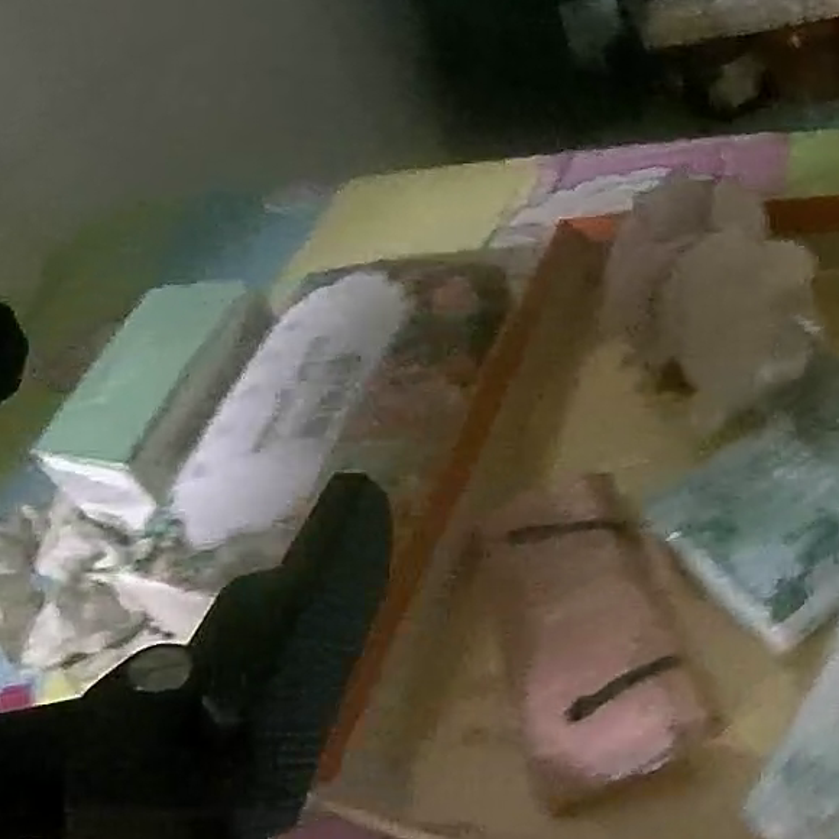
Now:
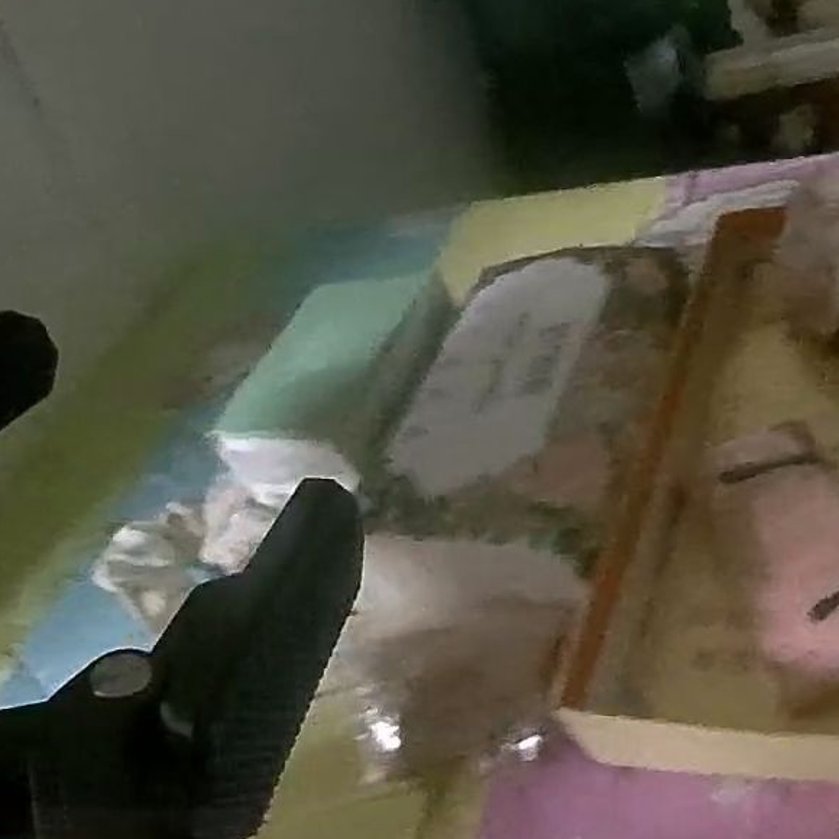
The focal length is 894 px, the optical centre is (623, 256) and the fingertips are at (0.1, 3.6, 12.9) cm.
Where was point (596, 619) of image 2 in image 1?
[363, 684]
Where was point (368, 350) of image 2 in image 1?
[174, 371]
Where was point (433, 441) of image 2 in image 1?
[211, 483]
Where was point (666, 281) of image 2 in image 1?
[479, 303]
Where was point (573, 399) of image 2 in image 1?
[347, 447]
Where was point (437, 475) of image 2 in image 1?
[207, 522]
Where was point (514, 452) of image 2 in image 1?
[281, 502]
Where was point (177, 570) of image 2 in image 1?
[17, 580]
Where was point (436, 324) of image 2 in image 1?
[246, 342]
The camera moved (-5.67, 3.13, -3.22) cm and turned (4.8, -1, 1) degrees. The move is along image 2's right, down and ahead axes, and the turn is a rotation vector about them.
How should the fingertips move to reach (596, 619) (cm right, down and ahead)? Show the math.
Match in image 1: (363, 684)
Lens distortion: too large to triangulate
Estimated depth ~ 22.6 cm
Right of the camera ~ -0.7 cm
Down from the camera ~ 9.8 cm
From the fingertips = (right, down, depth) - fingertips = (-0.7, 9.8, 22.6) - (0.1, 3.6, 12.9) = (-0.8, 6.2, 9.7) cm
Would closing now pinch that exact spot? no
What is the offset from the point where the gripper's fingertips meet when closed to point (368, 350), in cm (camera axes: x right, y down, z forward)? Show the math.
Match in image 1: (174, 371)
Lens distortion: too large to triangulate
Estimated depth ~ 30.3 cm
Right of the camera ~ -9.0 cm
Down from the camera ~ 3.3 cm
From the fingertips = (right, down, depth) - fingertips = (-9.0, 3.3, 30.3) - (0.1, 3.6, 12.9) = (-9.1, -0.3, 17.4) cm
Would closing now pinch that exact spot? no
